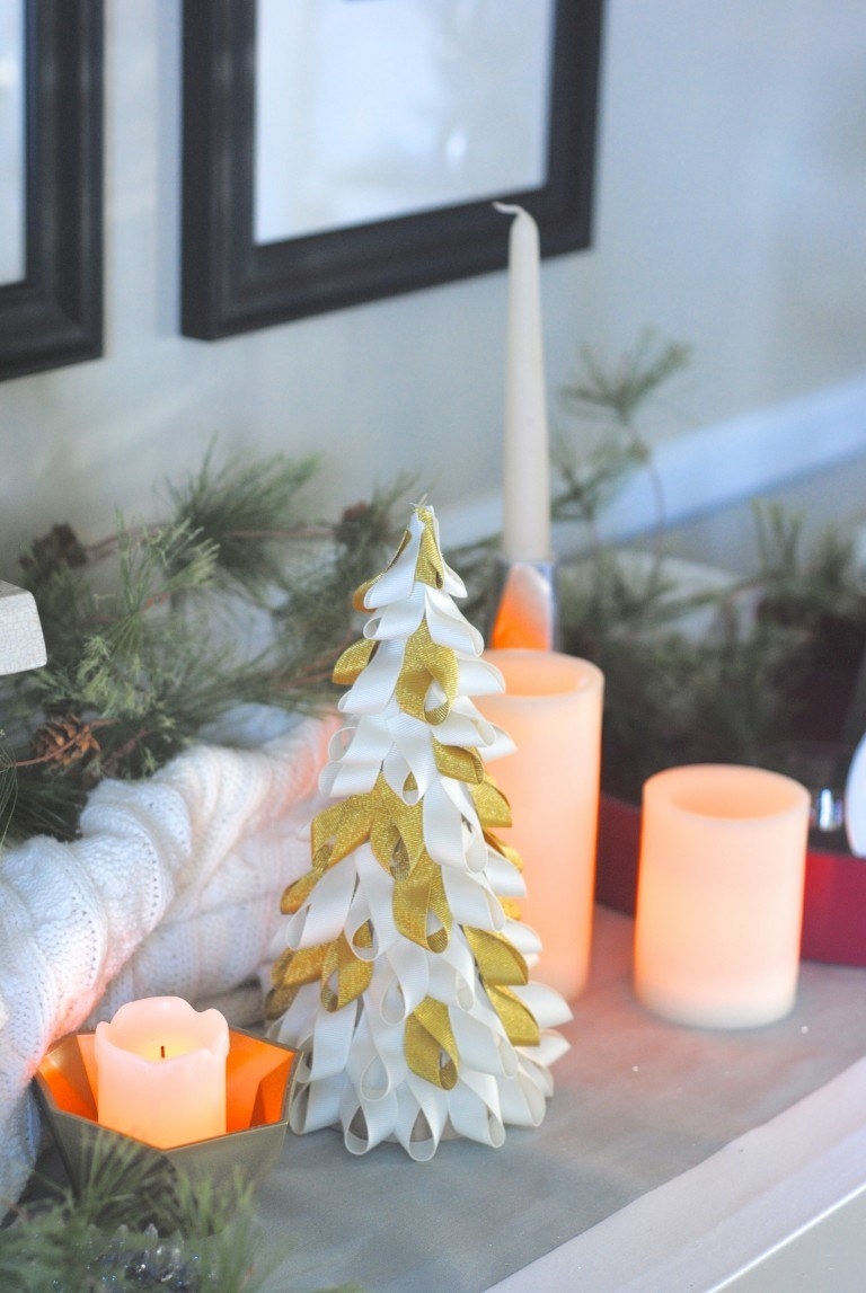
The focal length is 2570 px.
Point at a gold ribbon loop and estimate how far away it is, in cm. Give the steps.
Pixel: (423, 906)
Edges: (422, 858), (431, 950)
Apparent size = √((431 − 422)² + (950 − 858)²) = 92 px
Actual size ≈ 4.0 cm
Distance = focal length × actual size / apparent size = 2570 × 4.0 / 92 = 111.7 cm
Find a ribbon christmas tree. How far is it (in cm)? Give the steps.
Pixel: (413, 894)
Edges: (413, 516), (417, 1158)
Apparent size = √((417 − 413)² + (1158 − 516)²) = 642 px
Actual size ≈ 27.5 cm
Distance = focal length × actual size / apparent size = 2570 × 27.5 / 642 = 110.1 cm
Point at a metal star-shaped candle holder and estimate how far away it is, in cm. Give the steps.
Pixel: (194, 1159)
Edges: (42, 1109), (288, 1117)
Apparent size = √((288 − 42)² + (1117 − 1109)²) = 246 px
Actual size ≈ 10.1 cm
Distance = focal length × actual size / apparent size = 2570 × 10.1 / 246 = 105.5 cm
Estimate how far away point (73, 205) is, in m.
1.219
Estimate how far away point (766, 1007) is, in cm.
122.8
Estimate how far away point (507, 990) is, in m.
1.136
